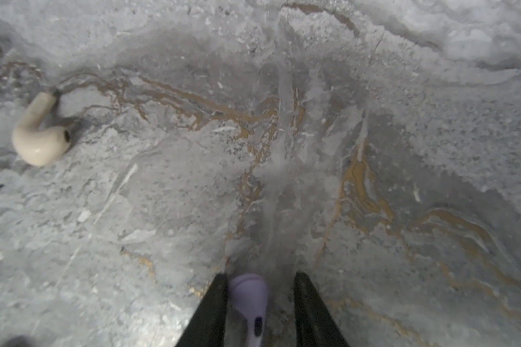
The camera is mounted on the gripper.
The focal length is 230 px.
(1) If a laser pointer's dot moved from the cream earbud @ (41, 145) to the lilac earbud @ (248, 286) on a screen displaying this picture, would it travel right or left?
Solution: Right
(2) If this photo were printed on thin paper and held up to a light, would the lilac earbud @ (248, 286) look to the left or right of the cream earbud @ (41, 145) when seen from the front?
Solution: Right
